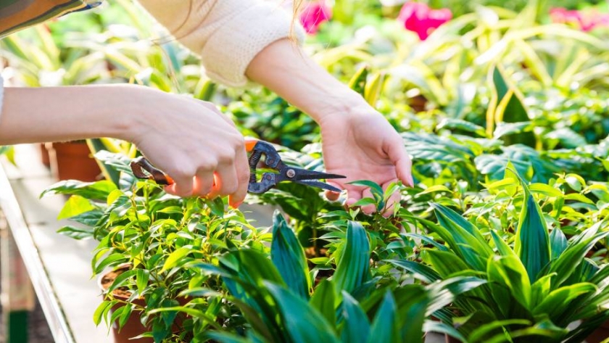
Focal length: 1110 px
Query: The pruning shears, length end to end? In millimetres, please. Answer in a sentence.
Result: I make the pruning shears about 178 mm.
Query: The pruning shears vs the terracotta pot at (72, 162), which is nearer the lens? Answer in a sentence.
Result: It looks like the pruning shears is nearer.
